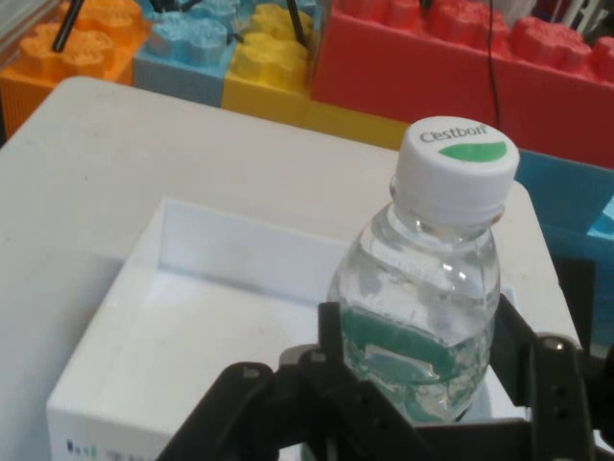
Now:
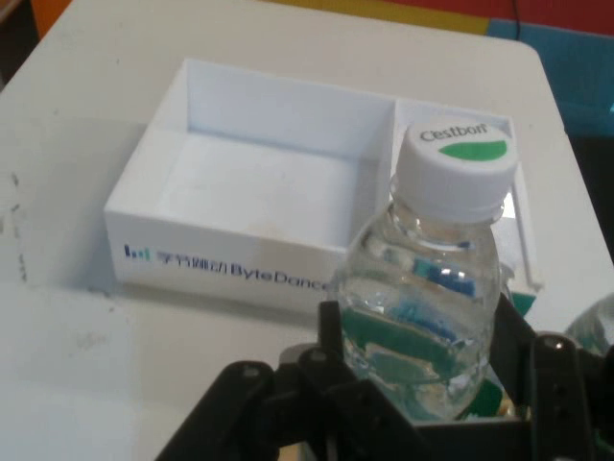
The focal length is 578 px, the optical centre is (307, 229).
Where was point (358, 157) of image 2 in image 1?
hidden
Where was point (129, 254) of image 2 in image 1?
[73, 450]
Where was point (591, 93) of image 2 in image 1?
[570, 216]
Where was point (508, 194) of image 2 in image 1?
hidden
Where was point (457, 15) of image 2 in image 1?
hidden
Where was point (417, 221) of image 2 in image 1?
moved
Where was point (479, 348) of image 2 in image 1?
moved
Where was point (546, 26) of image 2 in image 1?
[529, 150]
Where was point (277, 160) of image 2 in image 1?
[255, 308]
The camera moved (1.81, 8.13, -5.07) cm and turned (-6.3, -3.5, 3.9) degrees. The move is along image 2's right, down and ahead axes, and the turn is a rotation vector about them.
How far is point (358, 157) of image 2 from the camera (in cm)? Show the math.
Same point in image 1: hidden, so can't triangulate
Depth by eye ≈ 57.3 cm
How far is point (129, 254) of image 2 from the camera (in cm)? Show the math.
Same point in image 1: (73, 450)
Lens distortion: small
With the camera's turn undone = (73, 450) rotated by (6.3, 3.5, -3.9) degrees = (133, 389)
Disparity in y = 389 − 254 = 135 px
Pixels from centre = 389 − 229 = 160 px
Depth = (focal length × move down − pixels from centre × move ahead) ÷ disparity = (578 × 8.13 − 160 × (-5.07)) ÷ 135 = (4699.14 − (-811.2)) ÷ 135 = 5510.34 ÷ 135 = 40.8 cm
